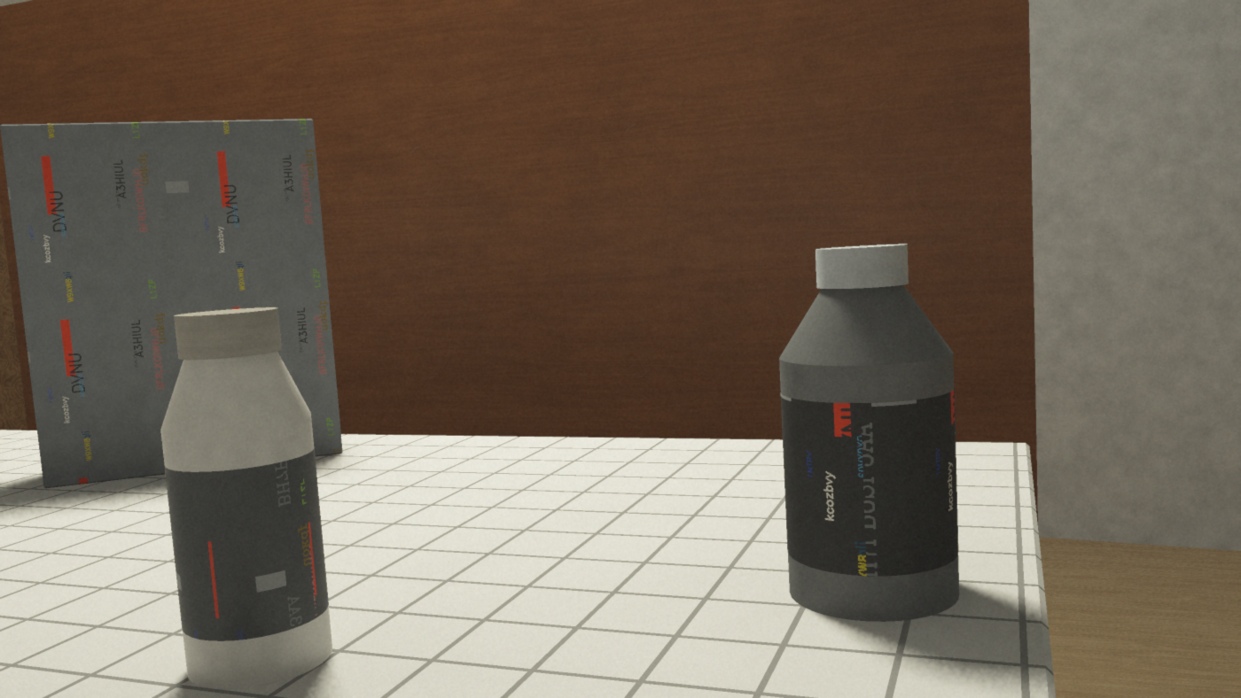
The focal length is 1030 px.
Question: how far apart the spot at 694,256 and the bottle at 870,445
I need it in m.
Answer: 0.600

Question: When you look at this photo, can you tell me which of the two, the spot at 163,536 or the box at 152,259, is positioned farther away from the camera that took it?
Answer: box at 152,259

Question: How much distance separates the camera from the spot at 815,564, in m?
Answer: 0.337

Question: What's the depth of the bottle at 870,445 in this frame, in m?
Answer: 0.322

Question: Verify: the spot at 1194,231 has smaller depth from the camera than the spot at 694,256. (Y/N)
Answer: N

